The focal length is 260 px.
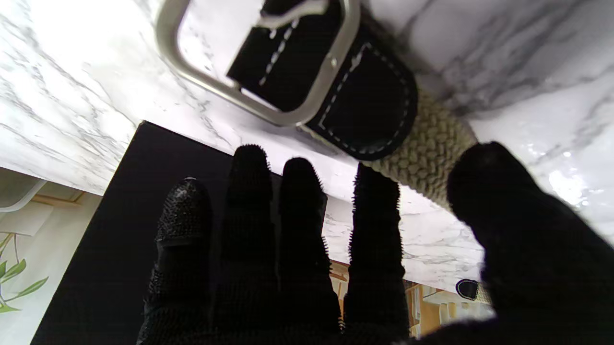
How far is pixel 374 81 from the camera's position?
7.9 centimetres

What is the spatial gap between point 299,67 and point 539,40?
2.67 inches

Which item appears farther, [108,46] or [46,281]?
[46,281]

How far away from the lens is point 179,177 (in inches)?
6.45

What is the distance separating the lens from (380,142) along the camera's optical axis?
8.6 centimetres

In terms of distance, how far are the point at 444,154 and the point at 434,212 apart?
13.1cm

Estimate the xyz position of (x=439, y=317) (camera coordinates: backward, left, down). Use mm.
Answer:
(-986, -525, 538)

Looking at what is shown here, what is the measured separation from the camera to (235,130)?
0.153 m

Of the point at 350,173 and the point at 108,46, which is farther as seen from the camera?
the point at 350,173

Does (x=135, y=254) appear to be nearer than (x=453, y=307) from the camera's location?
Yes

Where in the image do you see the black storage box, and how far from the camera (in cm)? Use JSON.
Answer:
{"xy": [97, 250], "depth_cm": 13.6}

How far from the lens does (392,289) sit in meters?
0.099

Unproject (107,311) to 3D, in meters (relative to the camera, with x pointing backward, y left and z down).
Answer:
(-0.132, 0.099, 0.069)

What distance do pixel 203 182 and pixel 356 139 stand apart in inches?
4.69

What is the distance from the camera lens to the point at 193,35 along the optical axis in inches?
3.79

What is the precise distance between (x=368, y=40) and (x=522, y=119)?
7.2 centimetres

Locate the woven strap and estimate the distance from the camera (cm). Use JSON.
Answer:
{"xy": [427, 154], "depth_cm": 9.1}

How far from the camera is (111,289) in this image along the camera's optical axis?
13.5 cm

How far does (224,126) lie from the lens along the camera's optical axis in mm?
152
